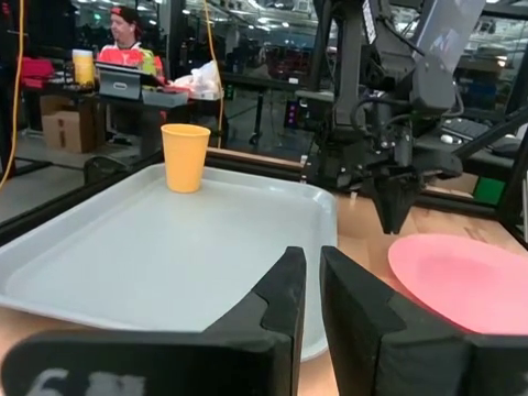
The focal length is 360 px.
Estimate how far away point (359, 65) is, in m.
0.56
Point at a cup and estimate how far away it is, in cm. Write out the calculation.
Location: (185, 138)
Endpoints: (185, 124), (185, 193)
Span in pixels = 193 - 124 = 69 px
Actual span ≈ 11.6 cm
Depth = focal length * actual span / span in pixels = 360 * 11.6 / 69 = 60.5 cm
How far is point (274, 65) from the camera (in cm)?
361.9
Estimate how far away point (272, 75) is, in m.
3.63
